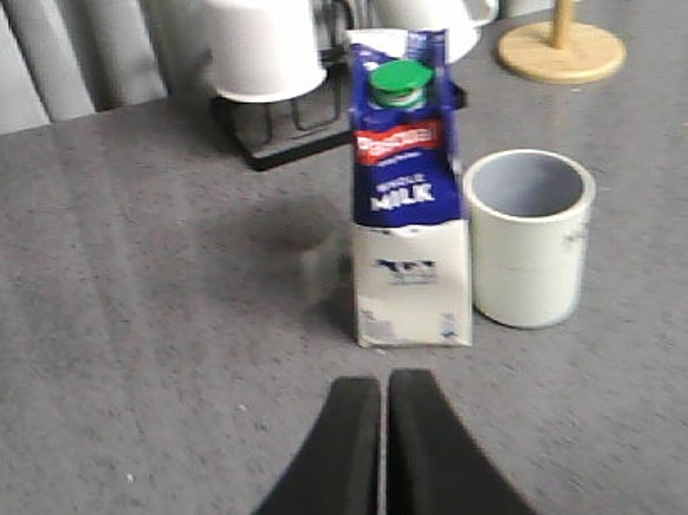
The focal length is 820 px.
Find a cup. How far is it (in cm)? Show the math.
Pixel: (529, 197)
Edge pixels: (529, 150), (529, 327)
Size in pixels = 327 - 150 = 177 px
Actual size ~ 12.3 cm
Distance = focal length * actual size / size in pixels = 820 * 12.3 / 177 = 57.0 cm
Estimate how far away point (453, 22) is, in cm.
73.3
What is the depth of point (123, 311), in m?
0.599
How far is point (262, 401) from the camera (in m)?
0.524
